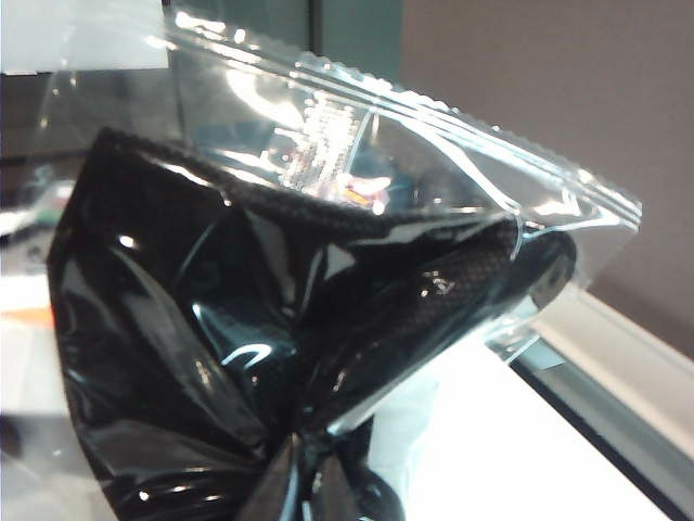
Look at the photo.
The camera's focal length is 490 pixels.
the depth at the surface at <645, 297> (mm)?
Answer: 477 mm
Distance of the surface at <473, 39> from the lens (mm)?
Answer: 613 mm
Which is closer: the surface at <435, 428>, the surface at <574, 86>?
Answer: The surface at <435, 428>
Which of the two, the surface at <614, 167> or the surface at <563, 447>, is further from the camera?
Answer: The surface at <614, 167>
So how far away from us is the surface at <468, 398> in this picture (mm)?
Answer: 442 mm
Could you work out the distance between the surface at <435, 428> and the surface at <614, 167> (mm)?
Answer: 300 mm
